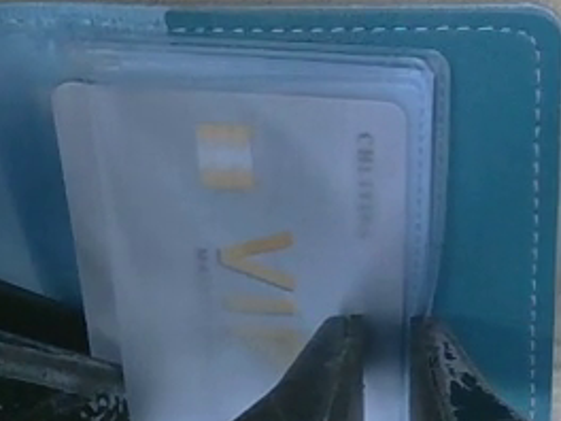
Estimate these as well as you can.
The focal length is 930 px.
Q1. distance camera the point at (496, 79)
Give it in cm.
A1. approx. 13.4 cm

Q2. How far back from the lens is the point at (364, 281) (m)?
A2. approx. 0.149 m

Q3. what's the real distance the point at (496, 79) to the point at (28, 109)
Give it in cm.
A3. approx. 7.5 cm

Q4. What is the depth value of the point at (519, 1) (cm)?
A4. approx. 13.0 cm

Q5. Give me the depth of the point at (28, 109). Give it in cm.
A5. approx. 15.5 cm

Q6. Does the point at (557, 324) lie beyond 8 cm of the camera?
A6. yes

